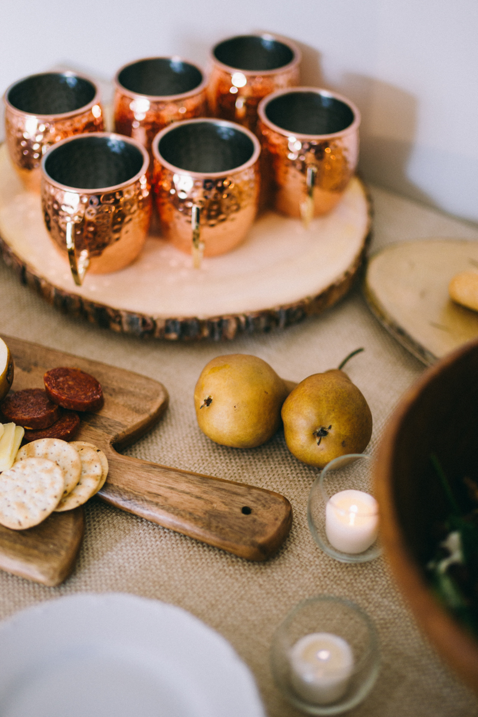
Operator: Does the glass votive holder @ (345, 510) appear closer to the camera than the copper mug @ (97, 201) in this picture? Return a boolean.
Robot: True
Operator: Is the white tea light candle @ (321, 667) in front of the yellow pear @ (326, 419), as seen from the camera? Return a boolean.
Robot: True
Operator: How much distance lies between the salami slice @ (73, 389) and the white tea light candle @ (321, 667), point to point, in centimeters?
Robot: 26.8
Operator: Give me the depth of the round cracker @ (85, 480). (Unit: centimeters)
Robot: 59.8
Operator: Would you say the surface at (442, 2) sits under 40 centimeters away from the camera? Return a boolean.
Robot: False
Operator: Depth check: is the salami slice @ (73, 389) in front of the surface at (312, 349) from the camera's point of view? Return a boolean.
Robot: True
